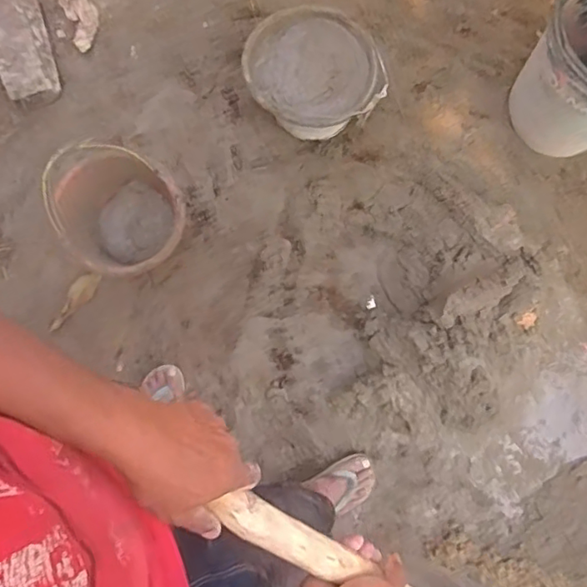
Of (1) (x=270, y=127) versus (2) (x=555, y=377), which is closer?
(2) (x=555, y=377)

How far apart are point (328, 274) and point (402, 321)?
23.6 centimetres

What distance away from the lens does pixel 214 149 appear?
4.750ft

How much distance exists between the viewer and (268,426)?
1368 mm

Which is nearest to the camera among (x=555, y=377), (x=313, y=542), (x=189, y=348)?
(x=313, y=542)

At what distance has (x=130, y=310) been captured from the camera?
56.29 inches

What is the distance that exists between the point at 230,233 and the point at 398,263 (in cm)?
43.3

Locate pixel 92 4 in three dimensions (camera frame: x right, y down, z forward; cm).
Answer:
(-52.3, -75.8, 147.3)

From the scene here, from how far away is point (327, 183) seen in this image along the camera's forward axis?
4.604 ft

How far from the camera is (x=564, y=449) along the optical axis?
50.31 inches

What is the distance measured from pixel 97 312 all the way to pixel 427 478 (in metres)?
0.893

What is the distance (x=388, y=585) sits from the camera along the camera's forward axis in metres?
0.569

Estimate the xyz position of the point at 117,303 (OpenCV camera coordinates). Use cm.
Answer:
(-43.0, 2.1, 143.1)

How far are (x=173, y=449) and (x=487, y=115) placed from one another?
1.271 metres

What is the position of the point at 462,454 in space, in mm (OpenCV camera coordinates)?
(404, 382, 1316)

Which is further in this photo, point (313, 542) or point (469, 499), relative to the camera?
point (469, 499)

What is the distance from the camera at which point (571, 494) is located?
1279 mm

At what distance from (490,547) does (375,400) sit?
1.395ft

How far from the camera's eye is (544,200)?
1325 millimetres

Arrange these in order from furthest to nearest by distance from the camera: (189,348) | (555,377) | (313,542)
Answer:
(189,348) > (555,377) > (313,542)

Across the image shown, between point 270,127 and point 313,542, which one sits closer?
point 313,542

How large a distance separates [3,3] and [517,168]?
4.436ft

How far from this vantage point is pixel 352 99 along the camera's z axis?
1.235 metres
